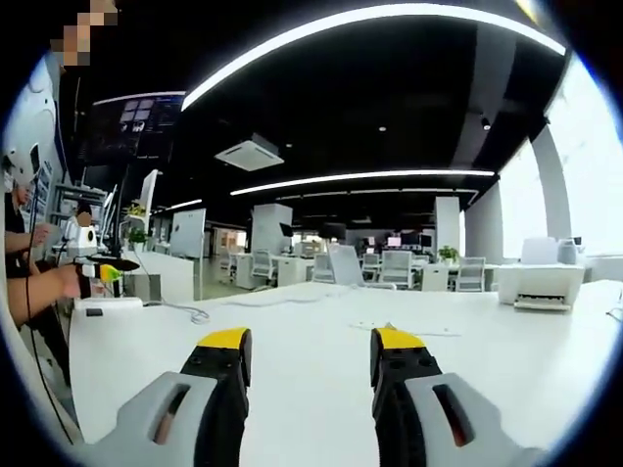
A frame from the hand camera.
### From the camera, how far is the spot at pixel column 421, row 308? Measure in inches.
The depth is 23.8 in.

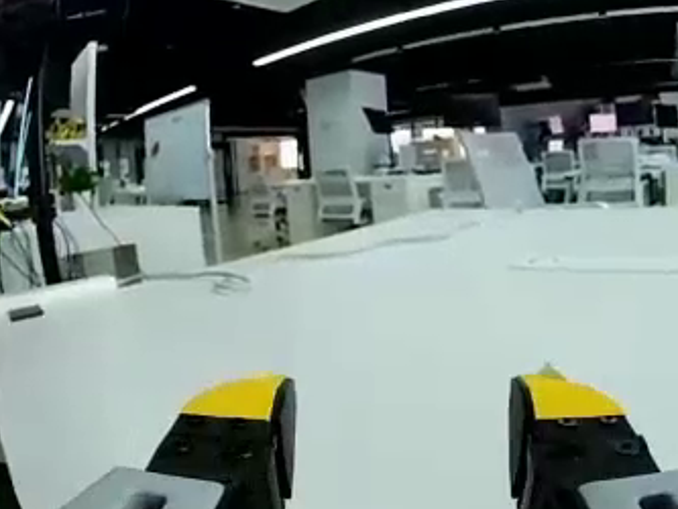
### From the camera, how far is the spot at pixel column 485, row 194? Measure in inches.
The depth is 53.9 in.

